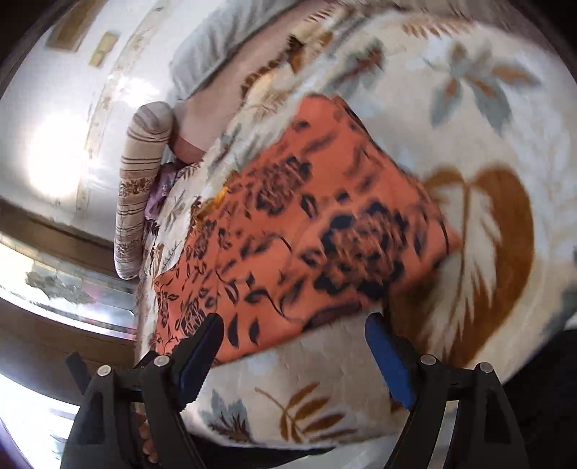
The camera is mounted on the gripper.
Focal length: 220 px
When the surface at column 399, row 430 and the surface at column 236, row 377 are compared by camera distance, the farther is the surface at column 236, row 377.
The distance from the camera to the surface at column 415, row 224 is 0.114 meters.
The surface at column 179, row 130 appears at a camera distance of 0.571 meters.
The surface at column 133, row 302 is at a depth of 1.039 meters.
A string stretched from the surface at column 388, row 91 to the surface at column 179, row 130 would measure 0.653 meters.
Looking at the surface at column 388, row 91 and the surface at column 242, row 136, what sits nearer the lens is the surface at column 388, row 91.
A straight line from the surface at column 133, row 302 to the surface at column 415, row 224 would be 1.402 meters long.
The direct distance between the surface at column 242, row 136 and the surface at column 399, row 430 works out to 0.537 meters.
